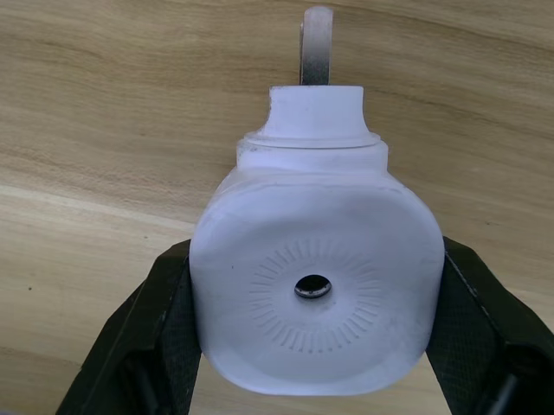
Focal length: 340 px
What's the depth to the spot at pixel (231, 130), in mm? Format: JSON
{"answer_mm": 108}
How far into the scene is the mosquito repellent heater at (313, 282), counting from the camera, in mm? Format: JSON
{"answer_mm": 80}
Now find how far the mosquito repellent heater at (313, 282) is from the spot at pixel (213, 362). Use mm. Format: JSON
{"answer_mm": 30}
Report the depth value at the spot at pixel (64, 330). Use mm. Format: JSON
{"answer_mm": 138}
For this image, determine the depth of the spot at pixel (119, 166). Use mm. Format: JSON
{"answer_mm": 114}
